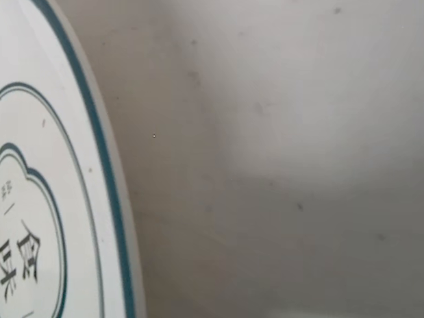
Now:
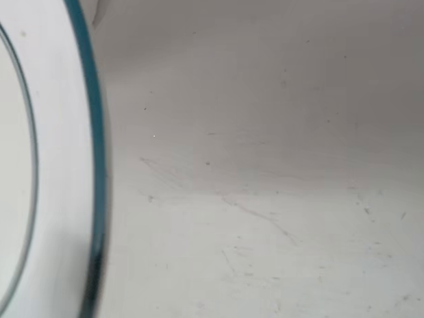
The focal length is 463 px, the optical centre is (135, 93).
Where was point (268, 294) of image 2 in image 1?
out of view
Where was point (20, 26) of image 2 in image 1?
moved
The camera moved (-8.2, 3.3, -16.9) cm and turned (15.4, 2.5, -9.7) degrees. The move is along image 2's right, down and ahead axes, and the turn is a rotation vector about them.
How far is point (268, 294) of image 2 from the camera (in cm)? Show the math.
Match in image 1: out of view, so can't triangulate
Estimated depth ~ 24.3 cm
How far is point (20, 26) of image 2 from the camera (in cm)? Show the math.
Match in image 1: it moved, so can't triangulate
Estimated depth ~ 11.8 cm
